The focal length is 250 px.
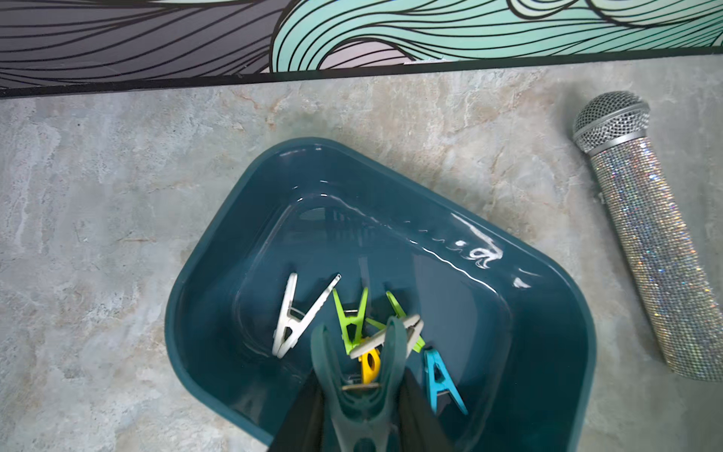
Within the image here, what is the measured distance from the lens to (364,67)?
27.4 cm

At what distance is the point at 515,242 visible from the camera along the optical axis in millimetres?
165

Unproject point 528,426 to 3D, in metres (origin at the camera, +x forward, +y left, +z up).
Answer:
(0.164, -0.112, -0.120)

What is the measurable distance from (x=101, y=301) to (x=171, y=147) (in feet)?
0.436

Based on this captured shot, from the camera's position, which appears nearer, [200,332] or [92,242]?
[200,332]

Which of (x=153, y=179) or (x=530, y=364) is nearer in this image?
(x=530, y=364)

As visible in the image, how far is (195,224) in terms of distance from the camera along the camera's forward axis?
219mm

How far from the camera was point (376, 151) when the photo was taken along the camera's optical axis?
24.3 cm

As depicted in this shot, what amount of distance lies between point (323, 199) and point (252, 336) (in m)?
0.118

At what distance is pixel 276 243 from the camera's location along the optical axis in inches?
8.41

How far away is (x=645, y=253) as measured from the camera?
0.214 m

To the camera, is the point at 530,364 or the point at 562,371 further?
the point at 530,364

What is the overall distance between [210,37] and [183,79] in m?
0.054

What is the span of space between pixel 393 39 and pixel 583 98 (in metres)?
0.211

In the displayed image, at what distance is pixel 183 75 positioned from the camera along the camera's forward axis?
0.258 meters

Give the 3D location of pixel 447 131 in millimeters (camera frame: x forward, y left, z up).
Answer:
(252, -90, 91)

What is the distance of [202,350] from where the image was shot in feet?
0.517
